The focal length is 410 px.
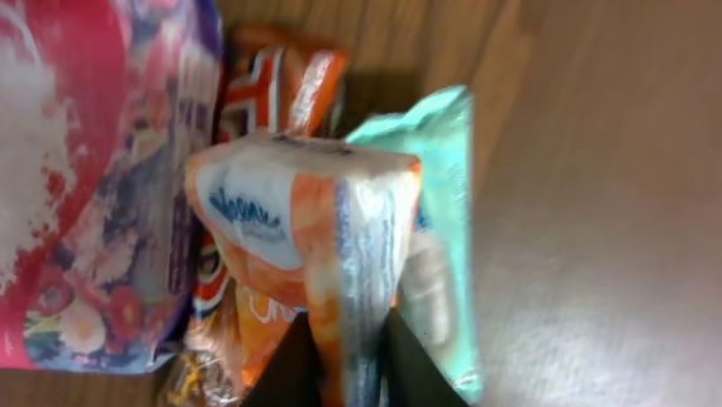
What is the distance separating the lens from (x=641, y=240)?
0.604 feet

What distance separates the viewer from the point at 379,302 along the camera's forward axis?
0.077m

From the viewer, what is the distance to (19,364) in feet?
0.359

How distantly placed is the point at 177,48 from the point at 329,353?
3.52 inches

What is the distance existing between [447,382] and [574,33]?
0.166 meters

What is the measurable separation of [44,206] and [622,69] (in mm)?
216

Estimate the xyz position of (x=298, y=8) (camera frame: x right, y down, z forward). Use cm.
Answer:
(-2.5, -7.8, 16.2)

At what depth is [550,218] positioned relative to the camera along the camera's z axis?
0.179 meters

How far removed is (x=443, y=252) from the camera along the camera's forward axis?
13.9 cm

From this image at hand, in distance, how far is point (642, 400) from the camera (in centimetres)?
18.9

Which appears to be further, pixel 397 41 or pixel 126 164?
pixel 397 41

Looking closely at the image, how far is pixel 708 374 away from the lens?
0.192 m

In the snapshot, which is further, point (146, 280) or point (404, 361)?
point (146, 280)

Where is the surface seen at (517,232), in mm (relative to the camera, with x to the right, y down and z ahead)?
(66, 12, 178)

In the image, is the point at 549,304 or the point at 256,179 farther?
the point at 549,304

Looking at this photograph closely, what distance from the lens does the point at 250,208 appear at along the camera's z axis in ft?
0.272

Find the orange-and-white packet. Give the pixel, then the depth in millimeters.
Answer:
[305,223], 73 millimeters

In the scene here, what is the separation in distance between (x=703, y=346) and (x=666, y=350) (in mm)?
17
